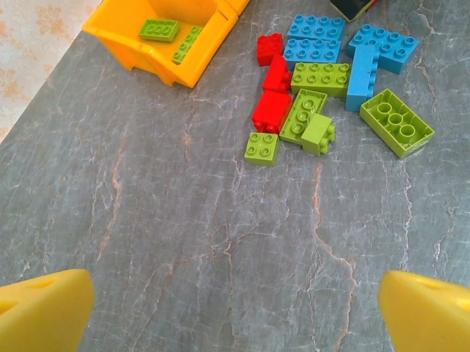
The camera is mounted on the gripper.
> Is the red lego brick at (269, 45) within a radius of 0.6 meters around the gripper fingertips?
Yep
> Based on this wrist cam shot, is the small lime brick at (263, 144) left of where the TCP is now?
Nope
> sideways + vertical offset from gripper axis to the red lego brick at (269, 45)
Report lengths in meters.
0.042 to the right, 0.063 up
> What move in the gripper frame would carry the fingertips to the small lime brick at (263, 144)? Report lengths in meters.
0.030 to the right, 0.035 down, 0.232 forward
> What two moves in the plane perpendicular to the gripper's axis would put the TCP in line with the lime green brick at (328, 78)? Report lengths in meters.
0.103 to the right, 0.031 up
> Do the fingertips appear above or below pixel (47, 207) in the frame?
Below
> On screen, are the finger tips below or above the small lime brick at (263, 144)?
Below
